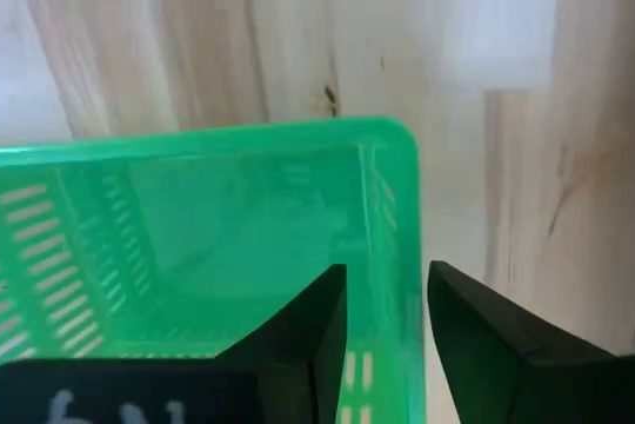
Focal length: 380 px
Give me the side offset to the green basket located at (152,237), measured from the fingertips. 0.091 metres to the left
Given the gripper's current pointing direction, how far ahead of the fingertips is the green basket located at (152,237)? 0.044 metres
